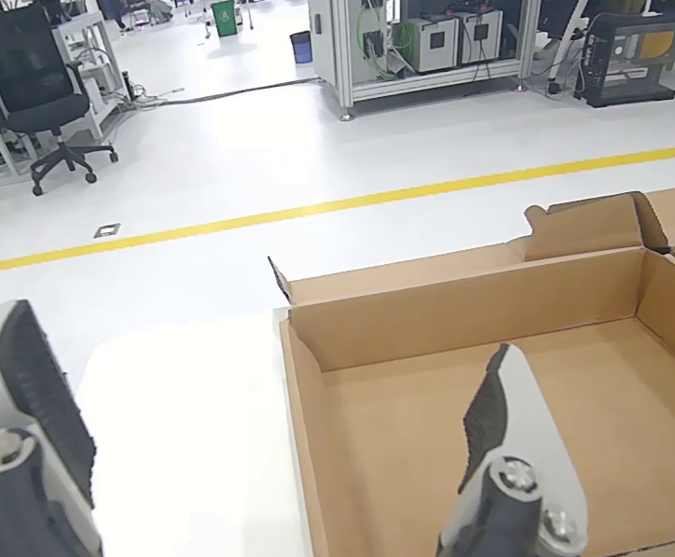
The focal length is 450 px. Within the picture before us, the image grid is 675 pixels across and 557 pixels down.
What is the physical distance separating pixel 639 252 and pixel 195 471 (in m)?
0.413

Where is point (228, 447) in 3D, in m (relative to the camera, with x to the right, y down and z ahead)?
(-0.089, 0.141, 0.354)

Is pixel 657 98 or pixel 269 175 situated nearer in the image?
pixel 269 175

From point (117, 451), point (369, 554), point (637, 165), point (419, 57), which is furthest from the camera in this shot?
point (419, 57)

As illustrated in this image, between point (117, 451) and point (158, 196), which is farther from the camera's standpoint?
point (158, 196)

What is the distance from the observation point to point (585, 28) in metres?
2.993

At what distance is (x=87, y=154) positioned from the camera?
3.115 metres

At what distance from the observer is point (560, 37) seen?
123.36 inches

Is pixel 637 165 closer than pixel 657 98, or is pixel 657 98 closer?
pixel 637 165

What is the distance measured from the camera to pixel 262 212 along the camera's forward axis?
2.160 meters

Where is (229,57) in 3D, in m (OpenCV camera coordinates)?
(-1.122, -2.311, 4.729)

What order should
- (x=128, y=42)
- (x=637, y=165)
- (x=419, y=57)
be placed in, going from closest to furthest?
(x=637, y=165) < (x=419, y=57) < (x=128, y=42)

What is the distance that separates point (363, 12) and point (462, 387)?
2.938 m

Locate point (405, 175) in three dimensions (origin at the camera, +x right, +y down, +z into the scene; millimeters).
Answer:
(325, -501, 2336)

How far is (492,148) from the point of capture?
8.166 feet

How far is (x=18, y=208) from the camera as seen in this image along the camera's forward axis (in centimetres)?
248.8

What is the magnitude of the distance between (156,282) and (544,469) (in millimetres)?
1844

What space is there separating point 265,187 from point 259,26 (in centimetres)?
414.5

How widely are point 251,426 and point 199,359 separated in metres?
0.102

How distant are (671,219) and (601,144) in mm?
2090

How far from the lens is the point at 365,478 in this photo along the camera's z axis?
12.32 inches

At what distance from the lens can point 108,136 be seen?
338.1cm

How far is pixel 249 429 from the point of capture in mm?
368
